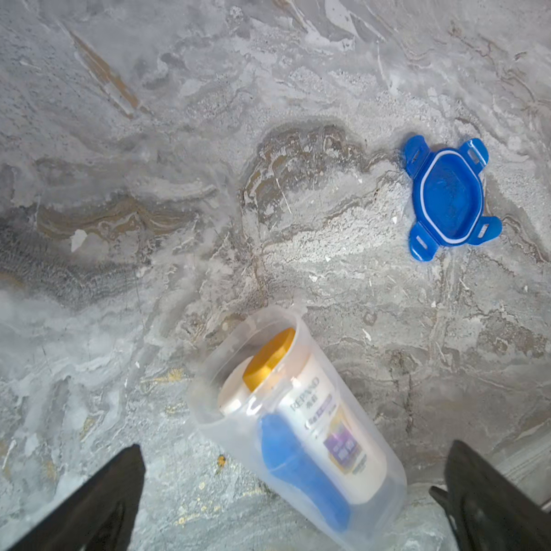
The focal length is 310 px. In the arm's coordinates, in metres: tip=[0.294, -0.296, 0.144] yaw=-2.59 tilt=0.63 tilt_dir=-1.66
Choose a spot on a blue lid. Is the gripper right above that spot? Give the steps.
Blue lid: at (446, 175)
Going straight down, the gripper lands at: (217, 365)
Error right in the picture ≈ 0.209 m
Error up in the picture ≈ 0.149 m
Picture right, in the arm's axes = (cos(yaw), sin(yaw)) = (cos(-2.59), sin(-2.59)) = (-0.852, -0.524)
Picture up, in the arm's axes = (-sin(yaw), cos(yaw)) = (0.524, -0.852)
Move = error right × picture right + error up × picture up = 0.209 × (-0.852, -0.524) + 0.149 × (0.524, -0.852) = (-0.100, -0.236) m
New position = tip + move = (0.294, -0.296) + (-0.100, -0.236) = (0.194, -0.532) m
Length of the move = √((-0.100)² + (-0.236)²) = 0.256 m
Lined up (within 0.02 m)? 0.256 ≥ 0.02, so no
